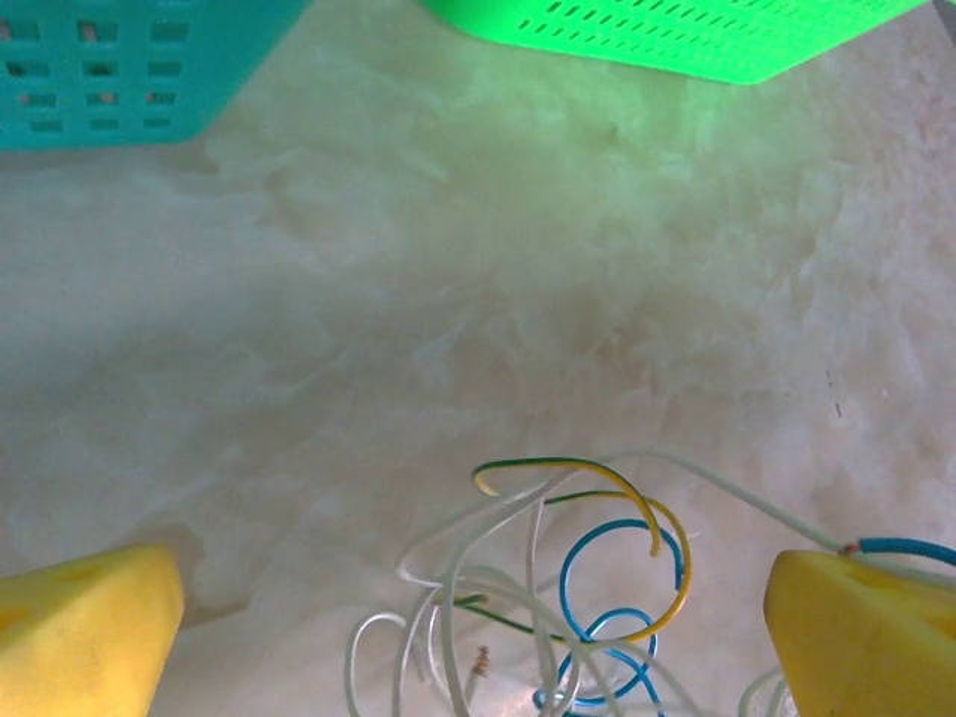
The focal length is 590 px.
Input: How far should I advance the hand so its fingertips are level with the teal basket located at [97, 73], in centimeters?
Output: Approx. 4.7 centimeters.
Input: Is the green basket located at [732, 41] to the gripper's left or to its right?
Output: Right!
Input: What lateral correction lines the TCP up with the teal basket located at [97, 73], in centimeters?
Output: 6.8 centimeters left to line up with the teal basket located at [97, 73].
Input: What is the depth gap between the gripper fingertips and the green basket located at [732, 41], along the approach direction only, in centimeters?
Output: Around 18.6 centimeters to go.
